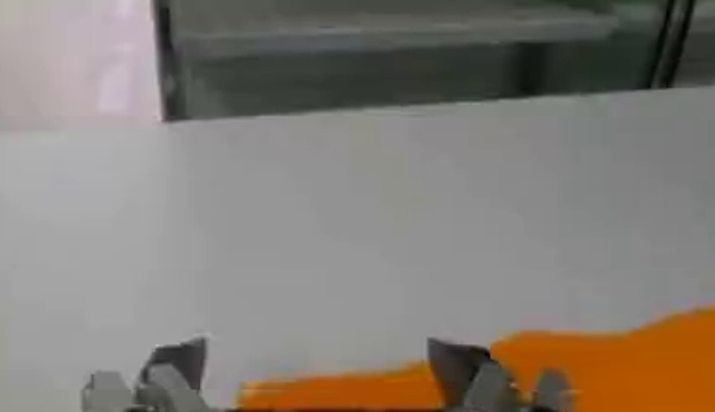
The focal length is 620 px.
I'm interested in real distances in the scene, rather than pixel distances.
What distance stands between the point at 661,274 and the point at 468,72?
4.304 feet

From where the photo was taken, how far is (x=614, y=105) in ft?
2.192

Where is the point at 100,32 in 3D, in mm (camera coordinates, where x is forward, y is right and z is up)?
(1545, -675, 454)

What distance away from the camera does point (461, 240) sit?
41.6 cm

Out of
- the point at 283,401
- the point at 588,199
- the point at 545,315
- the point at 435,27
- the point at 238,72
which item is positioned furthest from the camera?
the point at 238,72

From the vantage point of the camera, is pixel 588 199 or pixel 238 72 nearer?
pixel 588 199

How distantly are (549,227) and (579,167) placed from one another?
0.112 m

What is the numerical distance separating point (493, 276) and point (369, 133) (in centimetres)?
22.3

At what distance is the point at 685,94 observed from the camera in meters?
0.711

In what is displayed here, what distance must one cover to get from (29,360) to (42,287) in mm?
61

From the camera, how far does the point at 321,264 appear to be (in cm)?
38.1

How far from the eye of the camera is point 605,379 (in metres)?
0.311

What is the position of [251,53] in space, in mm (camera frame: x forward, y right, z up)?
(1098, -193, 275)

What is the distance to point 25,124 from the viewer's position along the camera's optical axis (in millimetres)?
1597

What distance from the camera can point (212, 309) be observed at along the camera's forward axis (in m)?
0.335

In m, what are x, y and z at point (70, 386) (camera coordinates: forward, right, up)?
(0.277, -0.136, -0.085)

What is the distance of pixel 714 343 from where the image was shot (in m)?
0.340

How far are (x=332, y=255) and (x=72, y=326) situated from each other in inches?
6.25

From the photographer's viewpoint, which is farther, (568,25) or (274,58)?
(274,58)

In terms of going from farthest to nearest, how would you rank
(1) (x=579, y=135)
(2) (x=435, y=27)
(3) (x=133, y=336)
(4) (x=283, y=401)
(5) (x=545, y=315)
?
1. (2) (x=435, y=27)
2. (1) (x=579, y=135)
3. (5) (x=545, y=315)
4. (3) (x=133, y=336)
5. (4) (x=283, y=401)

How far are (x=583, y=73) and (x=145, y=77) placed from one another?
1100 mm

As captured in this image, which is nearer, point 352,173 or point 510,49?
point 352,173

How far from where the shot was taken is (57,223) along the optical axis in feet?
1.311
